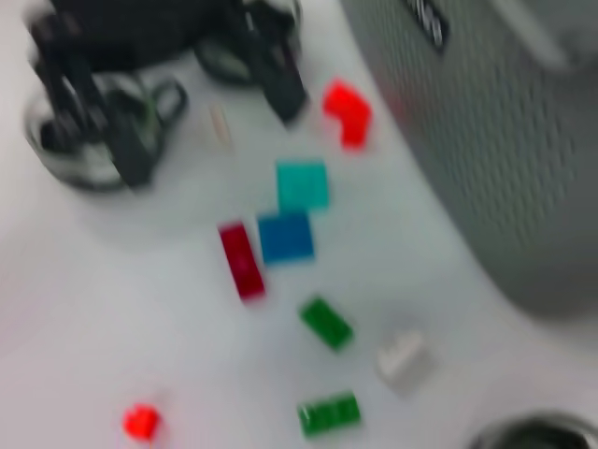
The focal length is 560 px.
Depth ordering question: the surface at 496,369 in front of the bin at 523,139 relative to the camera? (Y/N)
=> N
I need to know: is the surface at 178,90 over 20 centimetres from the camera? (Y/N)
=> Y
Straight-line distance, the surface at 178,90 to the bin at 523,139 (centimeters)?
=> 23.7
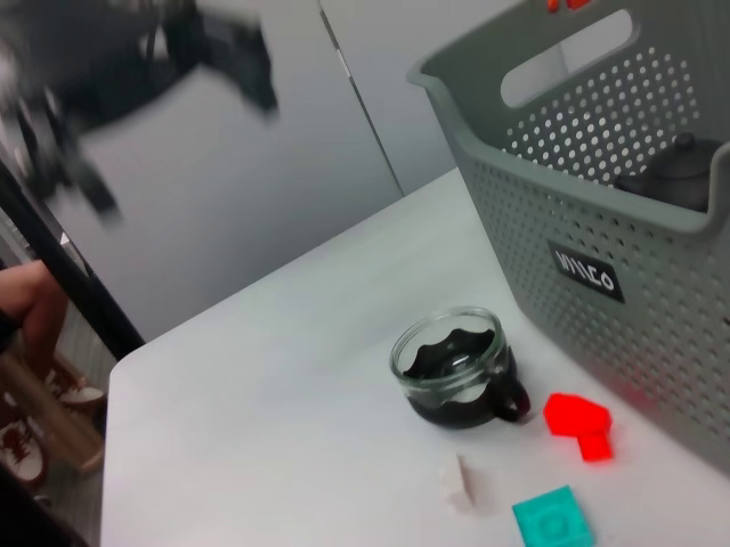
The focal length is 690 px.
Depth ordering question: the surface at 107,450 in front of the surface at 61,501 relative to the camera? (Y/N)
=> Y
I need to know: is the surface at 516,370 over 20 centimetres from the camera? (Y/N)
=> Y
Straight-line distance, the surface at 516,370 to the surface at 107,450 (centimeters)?
=> 37.3
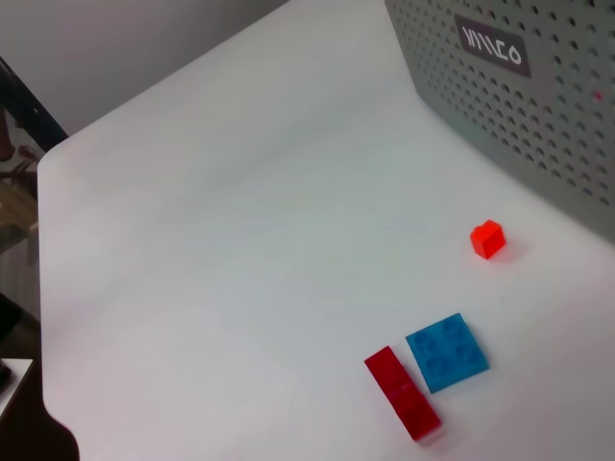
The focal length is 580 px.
I need to know: is the small orange-red block at 488,238 over 20 centimetres from the camera? (Y/N)
=> Y
Straight-line distance, the dark red block at 403,393 to the small orange-red block at 488,238 (centimeters)?
=> 10.0
